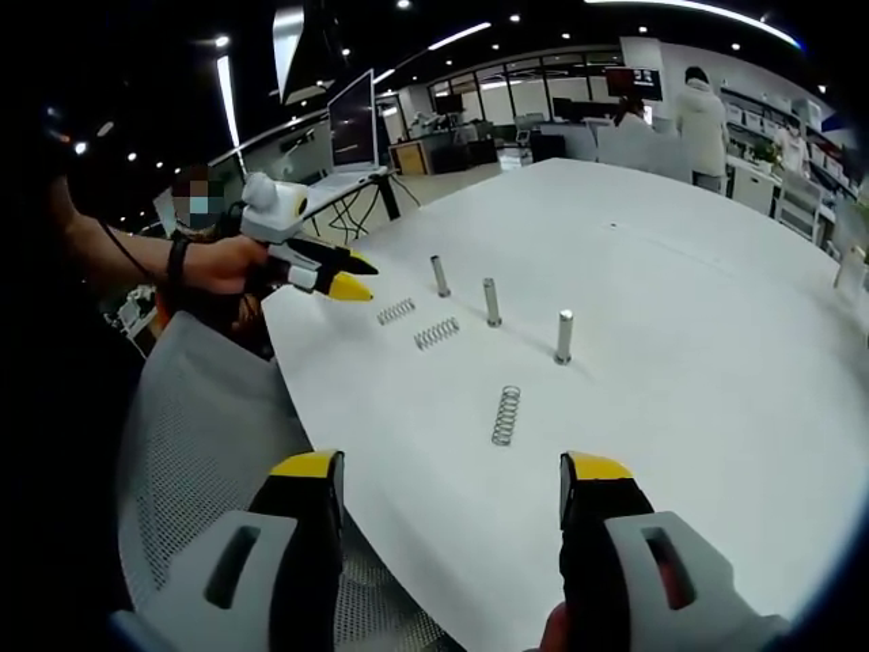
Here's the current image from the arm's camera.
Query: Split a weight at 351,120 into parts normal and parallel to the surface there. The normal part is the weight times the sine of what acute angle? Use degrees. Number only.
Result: 12
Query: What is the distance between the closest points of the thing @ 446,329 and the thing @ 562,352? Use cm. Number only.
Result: 11.9
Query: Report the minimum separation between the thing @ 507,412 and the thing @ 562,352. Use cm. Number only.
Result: 4.9
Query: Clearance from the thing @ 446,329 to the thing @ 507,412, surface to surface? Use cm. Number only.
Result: 10.2
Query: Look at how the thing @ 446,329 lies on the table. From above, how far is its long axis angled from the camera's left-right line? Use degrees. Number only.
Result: 24
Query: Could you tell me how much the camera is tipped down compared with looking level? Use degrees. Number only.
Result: 39
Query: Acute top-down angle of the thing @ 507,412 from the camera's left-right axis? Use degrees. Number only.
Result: 70
